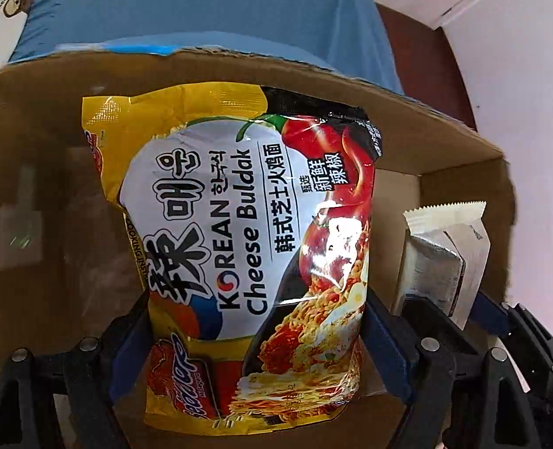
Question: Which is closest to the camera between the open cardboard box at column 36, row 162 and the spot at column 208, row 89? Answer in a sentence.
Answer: That would be the spot at column 208, row 89.

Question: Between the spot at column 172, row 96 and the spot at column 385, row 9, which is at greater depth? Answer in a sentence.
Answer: I think the spot at column 385, row 9.

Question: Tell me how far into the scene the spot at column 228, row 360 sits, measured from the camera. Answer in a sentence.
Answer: Its depth is about 3.3 inches.

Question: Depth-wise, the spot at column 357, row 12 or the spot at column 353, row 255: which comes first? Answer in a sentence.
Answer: I'd say the spot at column 353, row 255.

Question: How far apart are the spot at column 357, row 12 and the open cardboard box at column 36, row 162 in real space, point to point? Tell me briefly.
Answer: approx 35.4 inches

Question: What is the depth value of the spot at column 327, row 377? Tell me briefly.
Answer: 3.9 inches, roughly.

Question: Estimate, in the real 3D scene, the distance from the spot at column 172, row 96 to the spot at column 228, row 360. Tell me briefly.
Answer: Somewhere around 3.7 inches.

